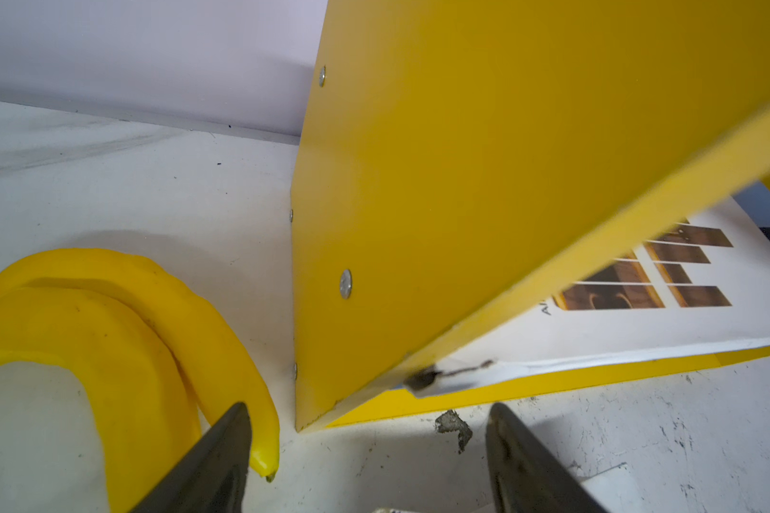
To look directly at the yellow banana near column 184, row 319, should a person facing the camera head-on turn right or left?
right
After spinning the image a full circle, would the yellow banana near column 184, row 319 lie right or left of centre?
left
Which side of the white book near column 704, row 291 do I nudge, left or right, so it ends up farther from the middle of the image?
left
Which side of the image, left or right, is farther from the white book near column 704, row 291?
left
